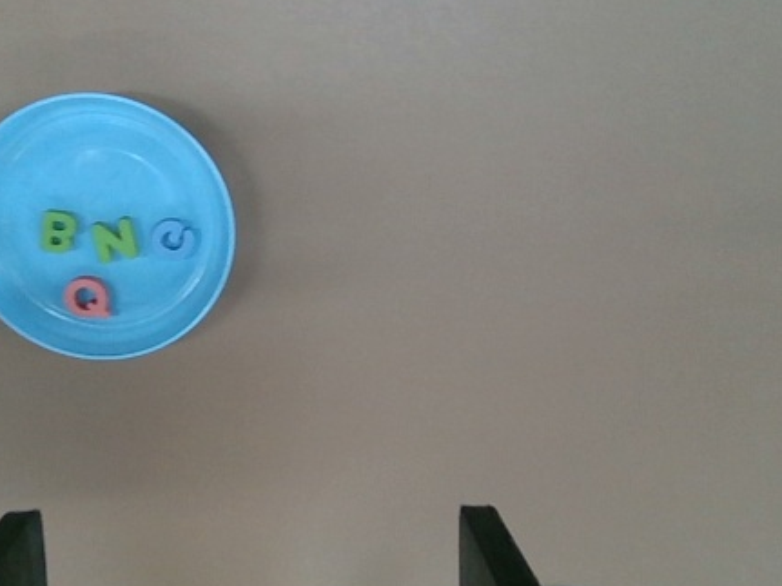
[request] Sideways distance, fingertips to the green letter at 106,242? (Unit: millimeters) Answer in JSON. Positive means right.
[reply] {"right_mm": -128}
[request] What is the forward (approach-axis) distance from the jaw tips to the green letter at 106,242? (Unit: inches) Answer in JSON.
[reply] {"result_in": 14.4}
